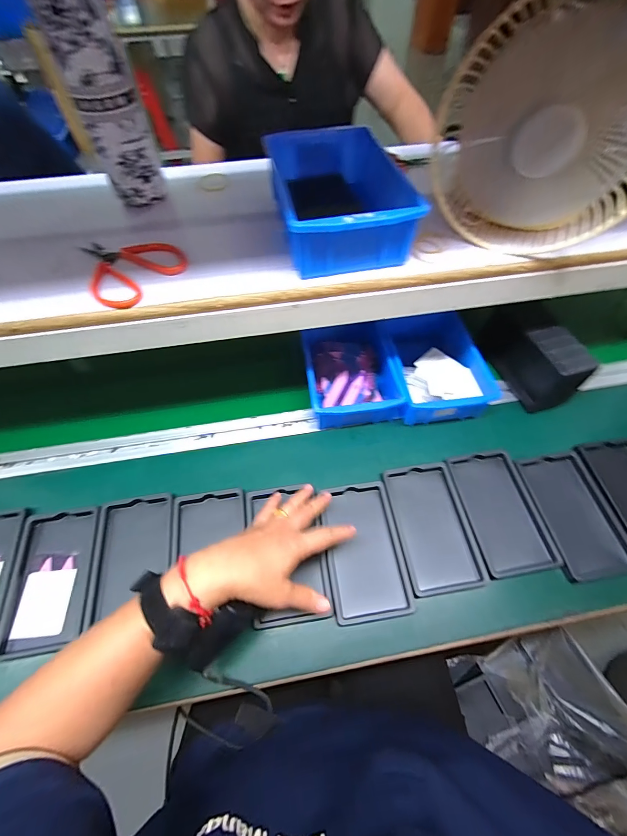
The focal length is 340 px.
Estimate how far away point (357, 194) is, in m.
0.357
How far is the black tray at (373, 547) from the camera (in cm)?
43.6
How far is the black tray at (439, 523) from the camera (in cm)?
45.5
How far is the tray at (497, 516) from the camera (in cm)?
46.1
